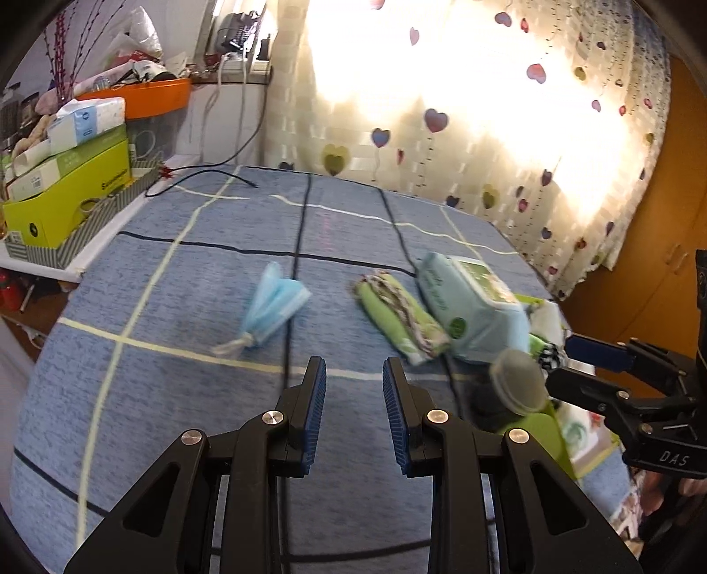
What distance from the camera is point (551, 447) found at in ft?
0.514

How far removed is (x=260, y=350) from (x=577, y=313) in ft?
4.037

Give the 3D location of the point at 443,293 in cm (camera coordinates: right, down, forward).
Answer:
(10.9, -0.3, 30.9)

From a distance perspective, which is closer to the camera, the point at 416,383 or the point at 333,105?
the point at 416,383

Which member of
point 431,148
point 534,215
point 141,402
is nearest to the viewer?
point 141,402

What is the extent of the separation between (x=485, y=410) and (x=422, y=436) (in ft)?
0.639

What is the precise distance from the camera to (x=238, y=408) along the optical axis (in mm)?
186

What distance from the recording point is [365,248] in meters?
0.389

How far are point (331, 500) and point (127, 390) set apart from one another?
0.603 ft

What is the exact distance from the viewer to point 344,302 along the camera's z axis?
0.300m

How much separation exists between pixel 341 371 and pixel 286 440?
0.164m

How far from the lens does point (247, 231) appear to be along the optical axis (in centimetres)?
34.8

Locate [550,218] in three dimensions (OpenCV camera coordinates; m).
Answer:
(0.743, -0.291, 0.787)

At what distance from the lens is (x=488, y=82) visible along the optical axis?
460mm

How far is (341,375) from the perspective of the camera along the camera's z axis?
9.17 inches

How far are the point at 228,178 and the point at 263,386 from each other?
42.9 cm

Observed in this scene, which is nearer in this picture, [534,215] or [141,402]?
[141,402]

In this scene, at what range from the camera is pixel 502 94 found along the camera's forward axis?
477mm

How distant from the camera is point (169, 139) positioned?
1.576ft

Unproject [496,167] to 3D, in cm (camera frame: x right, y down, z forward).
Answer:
(41.6, -37.3, 64.0)

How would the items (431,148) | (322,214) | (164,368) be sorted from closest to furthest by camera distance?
1. (164,368)
2. (322,214)
3. (431,148)

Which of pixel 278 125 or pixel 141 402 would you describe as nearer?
pixel 141 402

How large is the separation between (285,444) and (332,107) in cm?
61.8
